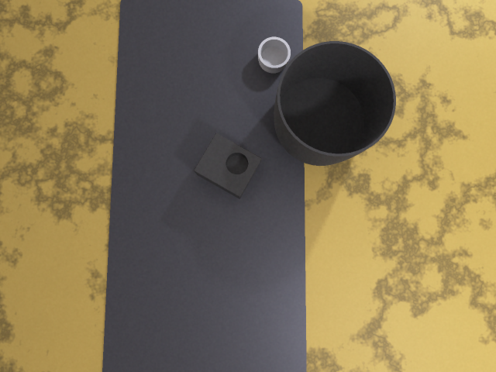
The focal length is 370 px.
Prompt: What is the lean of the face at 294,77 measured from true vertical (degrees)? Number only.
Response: 4

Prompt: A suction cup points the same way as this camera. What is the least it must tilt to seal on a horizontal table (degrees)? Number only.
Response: 7

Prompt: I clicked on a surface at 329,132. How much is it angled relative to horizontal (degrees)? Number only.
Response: 0

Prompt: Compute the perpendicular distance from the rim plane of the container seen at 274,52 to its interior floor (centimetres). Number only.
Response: 1.6

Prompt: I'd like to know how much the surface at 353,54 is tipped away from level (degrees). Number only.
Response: 89

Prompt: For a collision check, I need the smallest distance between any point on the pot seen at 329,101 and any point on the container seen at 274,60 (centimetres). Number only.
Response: 2.0

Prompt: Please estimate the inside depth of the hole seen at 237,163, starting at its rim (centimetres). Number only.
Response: 1.5

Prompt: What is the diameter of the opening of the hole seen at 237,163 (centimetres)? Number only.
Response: 2.5

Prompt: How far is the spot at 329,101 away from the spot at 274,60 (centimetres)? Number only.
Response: 8.8

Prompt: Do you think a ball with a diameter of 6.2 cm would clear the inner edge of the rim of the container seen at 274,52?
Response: Nope

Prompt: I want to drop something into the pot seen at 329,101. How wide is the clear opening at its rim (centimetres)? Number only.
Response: 11.8

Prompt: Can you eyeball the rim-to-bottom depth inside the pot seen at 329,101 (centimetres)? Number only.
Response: 8.1

